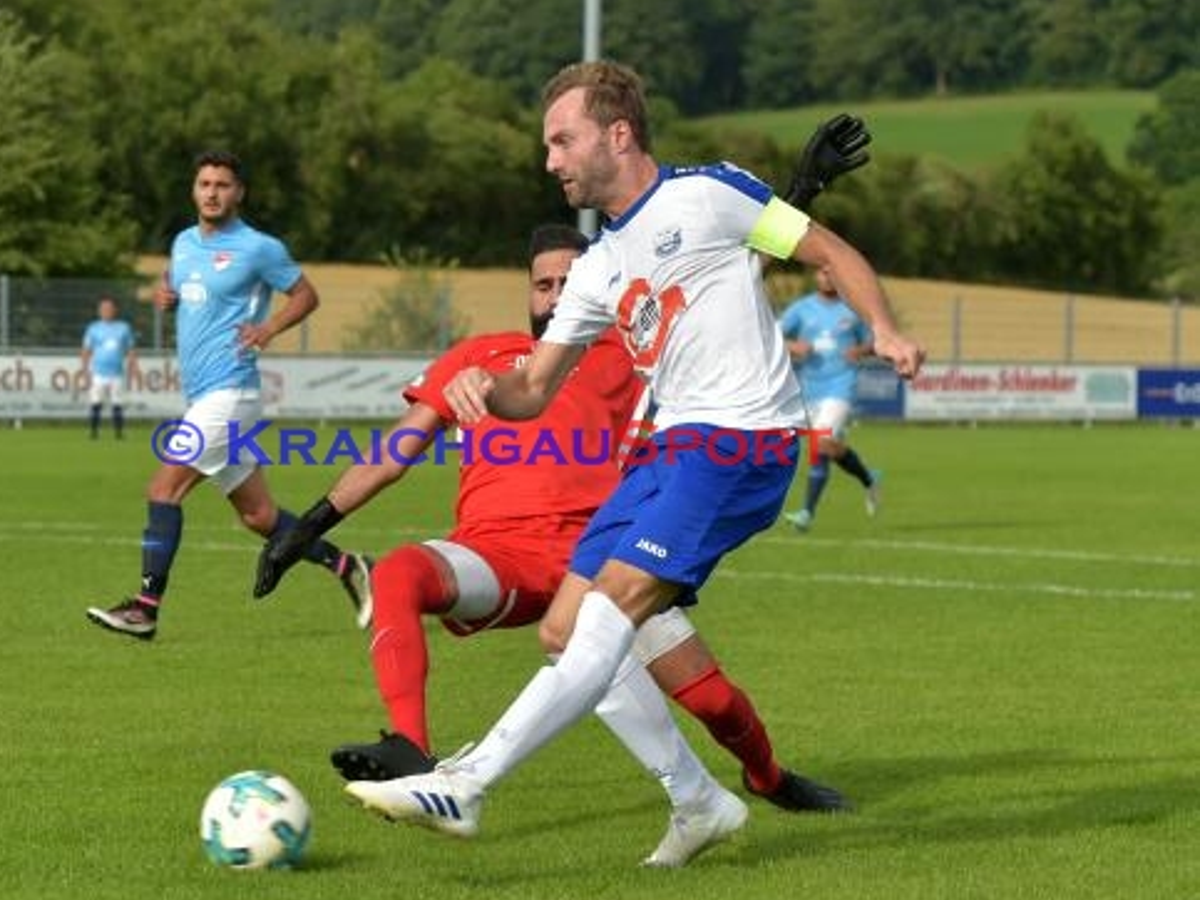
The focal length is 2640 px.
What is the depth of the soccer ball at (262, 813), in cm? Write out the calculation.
Edges: (199, 820), (311, 820)
Real size ~ 28.5 cm
Apparent size = 311 - 199 = 112 px
Depth = focal length * real size / apparent size = 2640 * 28.5 / 112 = 671.8 cm
